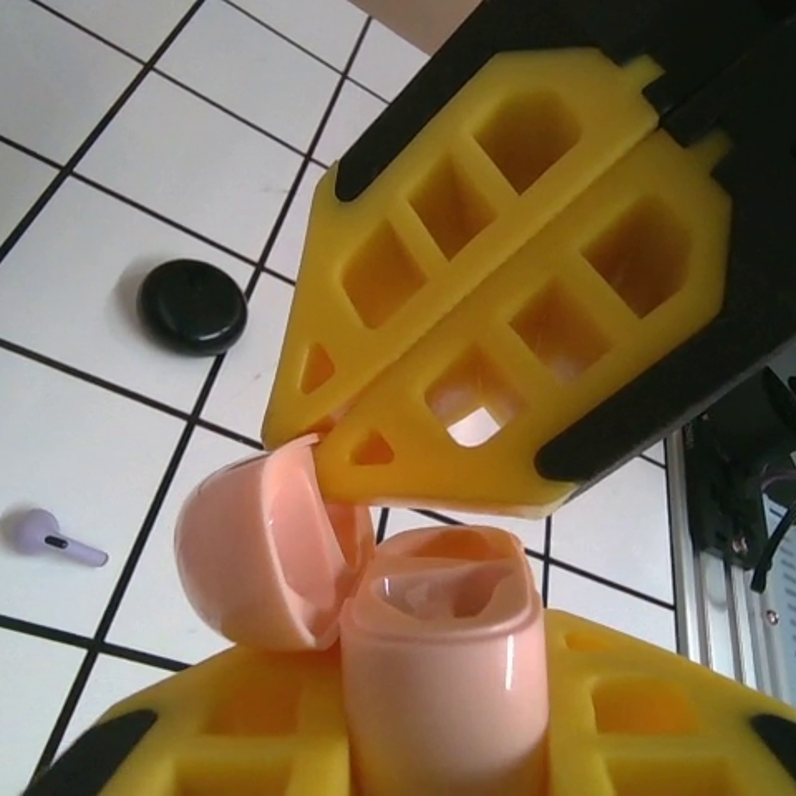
Estimate how far the lilac earbud at (52, 534) lies from the black round disc case at (194, 305) in the physical scene. Roughly is fine. 0.11 m
farther from camera: the black round disc case or the lilac earbud? the black round disc case
How wide is the black round disc case, for grasping purposes? Roughly is fine. 0.05 m
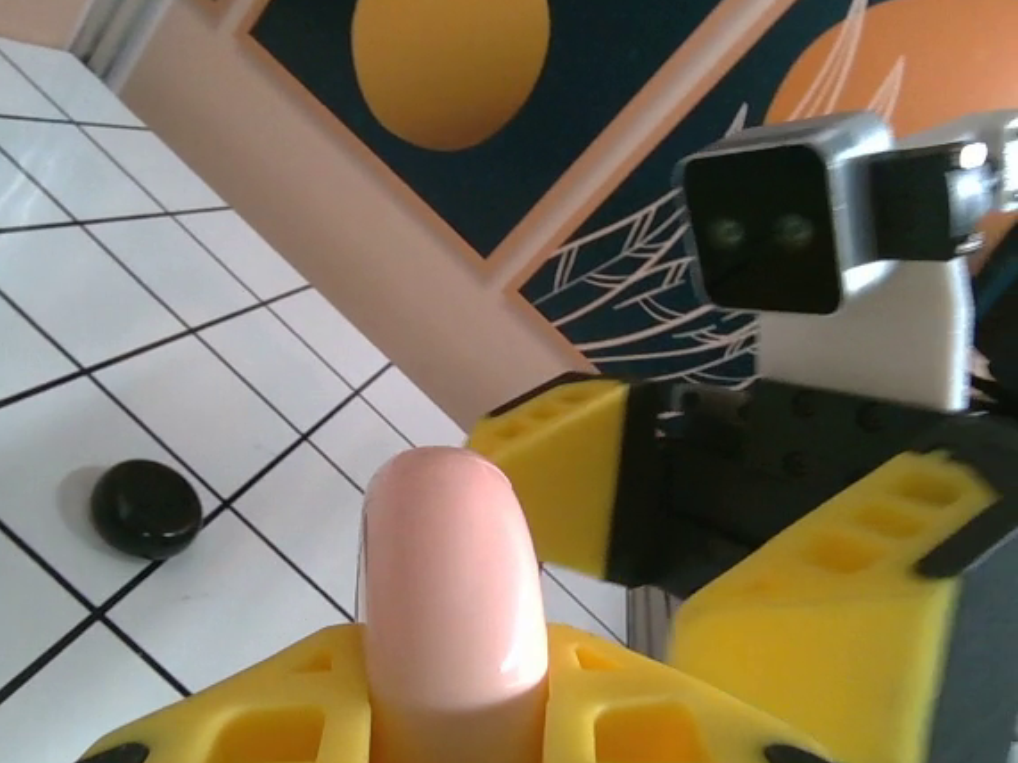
Estimate how far the black round case at (147, 507) lies from the pale pink round charging case at (459, 619) in the physical scene. Roughly is fine. 0.27 m
farther from camera: the pale pink round charging case at (459, 619) or the black round case at (147, 507)? the black round case
How wide is the black round case at (147, 507), for grasping purposes? Roughly is fine. 0.05 m
